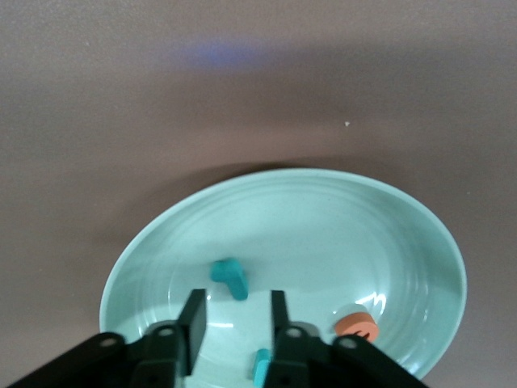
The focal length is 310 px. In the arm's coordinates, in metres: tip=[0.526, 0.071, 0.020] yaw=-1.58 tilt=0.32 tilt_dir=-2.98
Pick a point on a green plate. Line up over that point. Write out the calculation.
Green plate: pixel (420, 242)
Spot straight below the gripper: (239, 288)
Gap right in the image ≈ 0.097 m
Gap up in the image ≈ 0.030 m
Image right, in the arm's axes = (cos(yaw), sin(yaw)) = (cos(-1.58), sin(-1.58)) = (-0.009, -1.000)
Image up, in the arm's axes = (-sin(yaw), cos(yaw)) = (1.000, -0.009)
Move = gap right · image right + gap up · image up = 0.097 · (-0.009, -1.000) + 0.030 · (1.000, -0.009) = (0.029, -0.097) m
New position = tip + move = (0.526, 0.071) + (0.029, -0.097) = (0.555, -0.026) m
Distance to move = √(0.029² + (-0.097)²) = 0.101 m
Lined up to begin with (within 0.02 m)? 0.101 ≥ 0.02, so no
